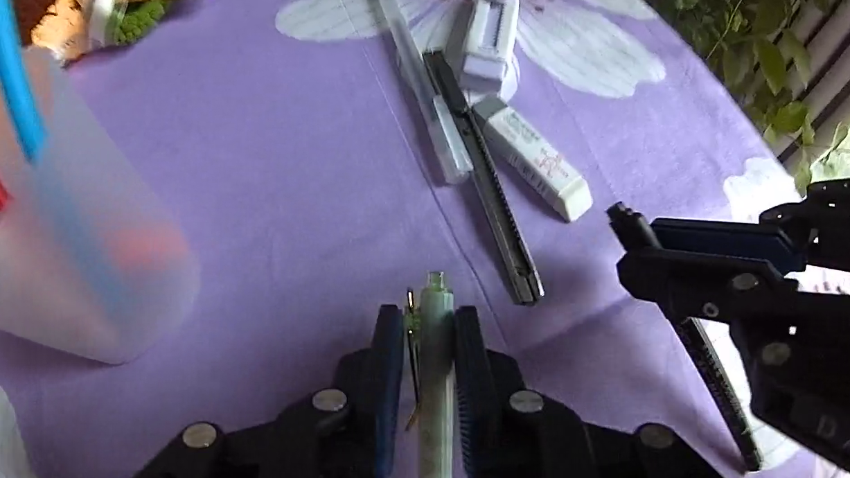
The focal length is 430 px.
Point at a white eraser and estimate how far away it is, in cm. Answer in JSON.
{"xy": [532, 158], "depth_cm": 17.0}
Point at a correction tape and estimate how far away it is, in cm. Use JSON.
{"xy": [490, 34], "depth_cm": 20.0}
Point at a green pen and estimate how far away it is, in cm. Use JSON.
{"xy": [434, 461], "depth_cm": 10.8}
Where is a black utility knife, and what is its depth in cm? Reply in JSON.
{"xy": [490, 190], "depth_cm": 16.7}
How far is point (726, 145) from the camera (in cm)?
19.9
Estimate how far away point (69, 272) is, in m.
0.078
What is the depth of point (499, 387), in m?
0.086
